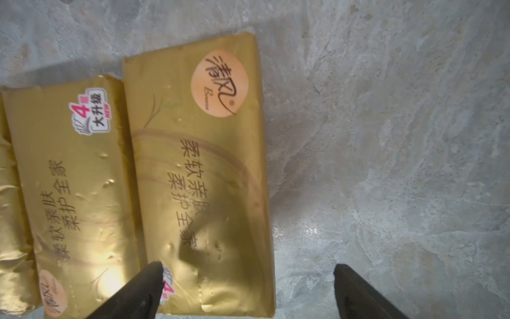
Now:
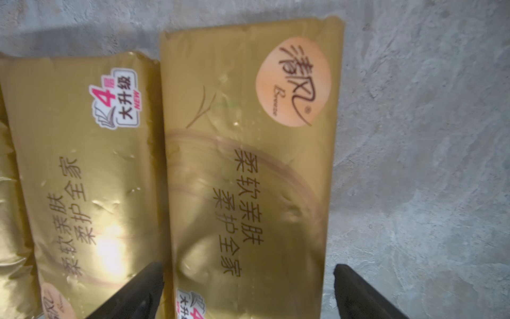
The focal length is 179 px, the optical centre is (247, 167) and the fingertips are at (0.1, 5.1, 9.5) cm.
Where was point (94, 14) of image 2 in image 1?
[83, 50]
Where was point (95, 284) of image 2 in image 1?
[81, 264]
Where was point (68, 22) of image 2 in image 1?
[62, 59]
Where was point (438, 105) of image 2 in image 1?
[375, 92]
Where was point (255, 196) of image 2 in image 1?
[200, 175]
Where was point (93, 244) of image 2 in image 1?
[77, 230]
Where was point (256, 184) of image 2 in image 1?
[199, 165]
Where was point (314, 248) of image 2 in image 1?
[254, 215]
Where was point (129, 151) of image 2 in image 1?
[103, 151]
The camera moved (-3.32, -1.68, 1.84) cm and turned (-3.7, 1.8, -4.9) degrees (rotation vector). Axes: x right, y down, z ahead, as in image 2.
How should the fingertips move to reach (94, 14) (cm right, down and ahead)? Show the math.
In image 1: (83, 50)
Lens distortion: small, but non-square pixels can throw off triangulation
Depth by eye: about 15.2 cm
Right of the camera: about -13.0 cm
Down from the camera: about -12.2 cm
From the fingertips = (right, down, depth) - fingertips = (-13.0, -12.2, 15.2) - (0.1, 5.1, 9.5) = (-13.1, -17.3, 5.7) cm
If I closed now, would that point be between the fingertips? no
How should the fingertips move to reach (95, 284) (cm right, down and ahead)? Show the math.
In image 1: (81, 264)
Lens distortion: small
Corrected for the turn = (81, 264) rotated by (3.7, -1.8, 4.9) degrees = (68, 238)
Shift in y = 238 - 284 = -46 px
Pixels from centre = 238 - 167 = 71 px
Depth = (focal length * move down - pixels from centre * move ahead) / shift = (179 * (-1.68) - 71 * 1.84) / (-46) = (-300.72 - 130.64) / (-46) = -431.36 / (-46) = 9.4 cm
Right of the camera: about -8.0 cm
Down from the camera: about 5.7 cm
From the fingertips = (right, down, depth) - fingertips = (-8.0, 5.7, 9.4) - (0.1, 5.1, 9.5) = (-8.1, 0.6, -0.1) cm
If I closed now, would that point be between the fingertips? no
